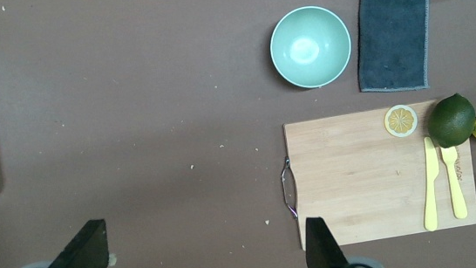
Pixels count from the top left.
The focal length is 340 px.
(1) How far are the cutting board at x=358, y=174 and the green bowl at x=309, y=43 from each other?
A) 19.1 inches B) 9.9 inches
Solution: B) 9.9 inches
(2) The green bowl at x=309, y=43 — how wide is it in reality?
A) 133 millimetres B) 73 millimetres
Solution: A) 133 millimetres
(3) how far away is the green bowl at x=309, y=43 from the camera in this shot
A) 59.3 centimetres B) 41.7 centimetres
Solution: A) 59.3 centimetres
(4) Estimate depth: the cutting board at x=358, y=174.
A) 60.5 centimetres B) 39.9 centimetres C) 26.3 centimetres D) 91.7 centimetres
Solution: A) 60.5 centimetres
